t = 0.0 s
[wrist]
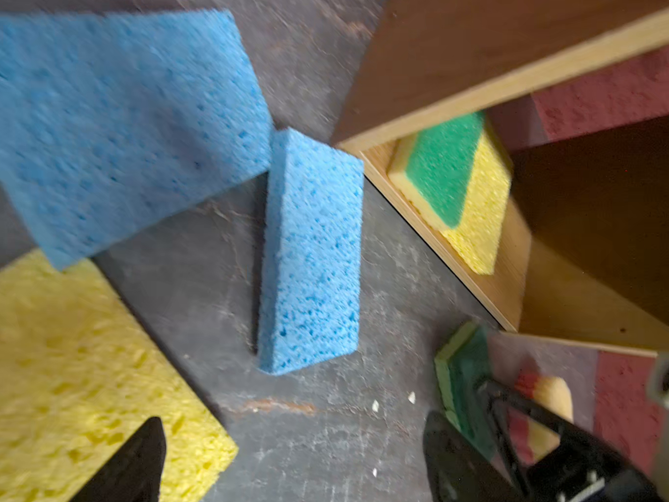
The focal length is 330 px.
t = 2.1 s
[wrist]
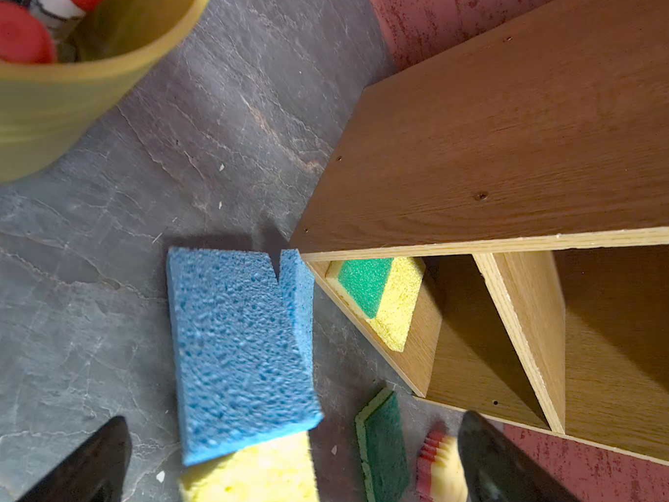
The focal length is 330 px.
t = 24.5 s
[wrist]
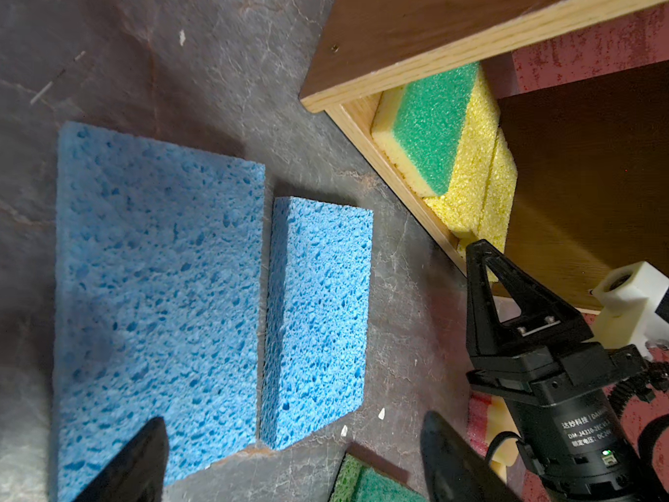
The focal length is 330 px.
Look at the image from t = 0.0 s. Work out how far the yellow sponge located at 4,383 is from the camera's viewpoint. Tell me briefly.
Looks like 11.1 centimeters.
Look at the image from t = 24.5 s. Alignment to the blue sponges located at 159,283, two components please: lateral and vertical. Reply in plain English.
4.7 centimeters to the left and 2.2 centimeters up to line up with the blue sponges located at 159,283.
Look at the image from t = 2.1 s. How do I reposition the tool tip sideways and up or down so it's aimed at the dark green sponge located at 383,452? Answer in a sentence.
10.7 centimeters to the right and 28.8 centimeters down should do it.
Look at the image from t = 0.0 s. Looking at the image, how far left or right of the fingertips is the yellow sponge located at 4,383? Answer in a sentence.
I'd say 9.6 centimeters to the left.
